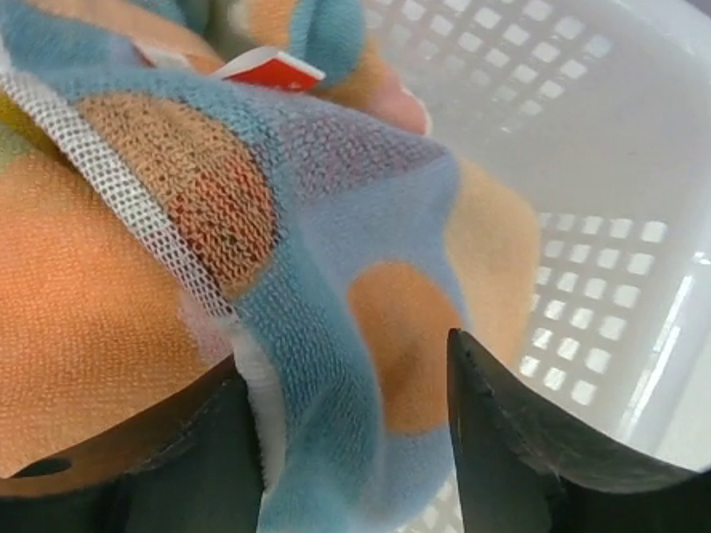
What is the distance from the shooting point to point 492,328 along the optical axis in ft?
0.606

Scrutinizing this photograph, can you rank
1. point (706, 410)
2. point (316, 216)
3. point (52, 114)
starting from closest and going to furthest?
point (52, 114), point (316, 216), point (706, 410)

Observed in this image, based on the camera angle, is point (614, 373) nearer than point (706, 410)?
Yes

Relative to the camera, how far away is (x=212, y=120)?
121 millimetres

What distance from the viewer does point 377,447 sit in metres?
0.145

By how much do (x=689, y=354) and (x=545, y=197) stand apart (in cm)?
7.7

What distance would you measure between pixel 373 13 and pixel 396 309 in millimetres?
104

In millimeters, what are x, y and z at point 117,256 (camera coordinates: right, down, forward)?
(-52, -2, 141)

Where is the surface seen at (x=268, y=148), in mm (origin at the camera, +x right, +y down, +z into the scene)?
(-17, -23, 125)

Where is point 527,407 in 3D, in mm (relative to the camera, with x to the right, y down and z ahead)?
(27, 22, 96)

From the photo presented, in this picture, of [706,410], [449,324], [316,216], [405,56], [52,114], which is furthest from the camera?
[706,410]

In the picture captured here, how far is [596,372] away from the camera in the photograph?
182 millimetres

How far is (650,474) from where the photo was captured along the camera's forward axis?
0.067 metres

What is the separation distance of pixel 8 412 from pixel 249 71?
0.095 metres

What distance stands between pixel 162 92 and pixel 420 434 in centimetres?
9.7

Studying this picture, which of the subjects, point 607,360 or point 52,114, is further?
point 607,360

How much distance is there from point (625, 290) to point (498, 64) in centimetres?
8.4

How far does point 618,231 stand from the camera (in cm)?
19.3

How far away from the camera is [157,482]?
74mm

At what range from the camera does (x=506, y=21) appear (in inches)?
7.52

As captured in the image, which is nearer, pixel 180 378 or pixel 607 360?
pixel 180 378

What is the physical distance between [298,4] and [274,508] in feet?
0.456

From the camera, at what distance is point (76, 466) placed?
7.6cm
